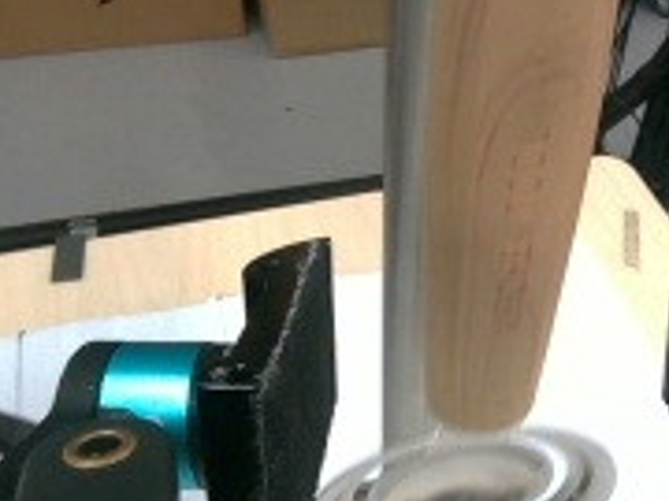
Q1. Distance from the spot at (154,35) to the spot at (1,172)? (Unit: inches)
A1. Roughly 19.5 in

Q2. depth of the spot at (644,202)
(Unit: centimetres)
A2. Roughly 63.2 cm

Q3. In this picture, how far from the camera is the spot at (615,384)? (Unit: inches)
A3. Roughly 19.1 in

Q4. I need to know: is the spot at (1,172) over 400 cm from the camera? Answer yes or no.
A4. No

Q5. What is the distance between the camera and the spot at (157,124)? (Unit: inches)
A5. Roughly 67.7 in

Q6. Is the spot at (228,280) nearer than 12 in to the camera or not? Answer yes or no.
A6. No

